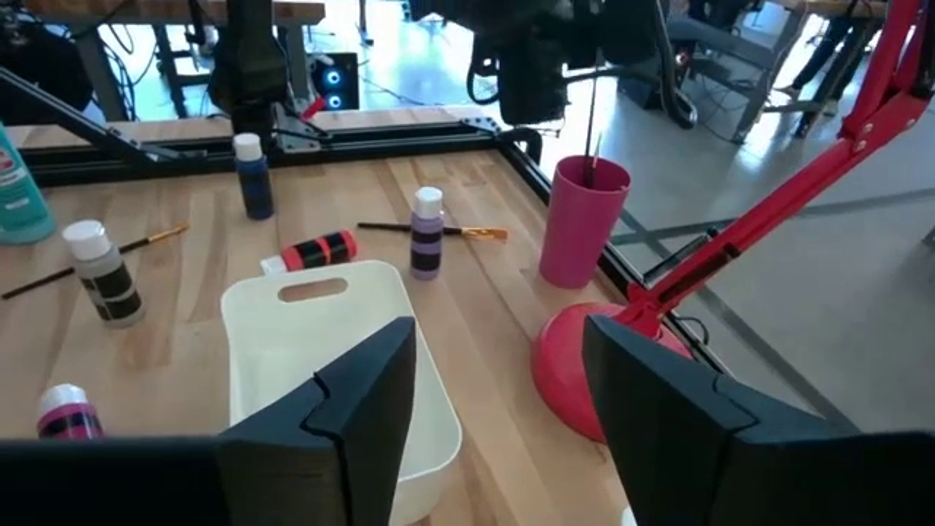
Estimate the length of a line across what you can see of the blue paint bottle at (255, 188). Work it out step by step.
Actual span: about 10.2 cm
Edge pixels: (246, 134), (261, 220)
Span in pixels = sqrt((261 - 246)^2 + (220 - 134)^2) = 87 px
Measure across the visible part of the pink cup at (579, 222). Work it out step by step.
Actual span: about 6.4 cm
Edge pixels: (548, 217), (611, 228)
Span in pixels = sqrt((611 - 548)^2 + (228 - 217)^2) = 64 px
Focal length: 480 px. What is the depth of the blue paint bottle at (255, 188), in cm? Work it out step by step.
Depth = focal length * actual span / span in pixels = 480 * 10.2 / 87 = 56.3 cm
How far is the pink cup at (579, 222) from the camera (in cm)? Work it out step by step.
Depth = focal length * actual span / span in pixels = 480 * 6.4 / 64 = 48.0 cm
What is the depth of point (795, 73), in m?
3.203
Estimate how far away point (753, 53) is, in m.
2.854
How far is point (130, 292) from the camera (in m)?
0.418
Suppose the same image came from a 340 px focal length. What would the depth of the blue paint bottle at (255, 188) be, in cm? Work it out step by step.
Depth = focal length * actual span / span in pixels = 340 * 10.2 / 87 = 39.9 cm
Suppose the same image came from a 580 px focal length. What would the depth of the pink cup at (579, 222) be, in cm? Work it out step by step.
Depth = focal length * actual span / span in pixels = 580 * 6.4 / 64 = 58.0 cm
